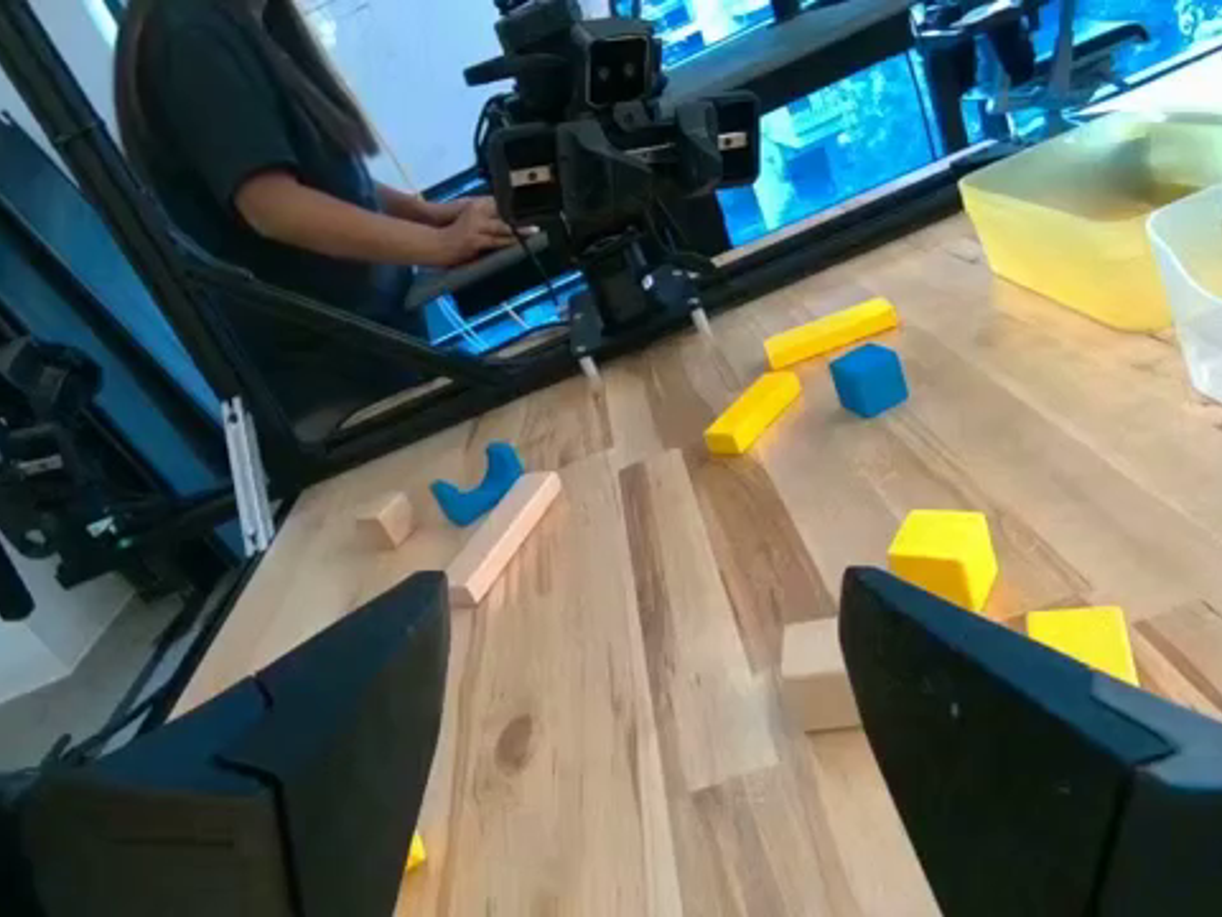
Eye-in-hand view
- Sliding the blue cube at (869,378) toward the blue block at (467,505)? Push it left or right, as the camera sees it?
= left
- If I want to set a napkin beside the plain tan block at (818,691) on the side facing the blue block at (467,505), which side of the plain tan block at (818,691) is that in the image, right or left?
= left
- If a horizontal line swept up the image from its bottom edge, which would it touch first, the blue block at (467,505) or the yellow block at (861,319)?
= the blue block
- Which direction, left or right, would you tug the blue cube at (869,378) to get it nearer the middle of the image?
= left
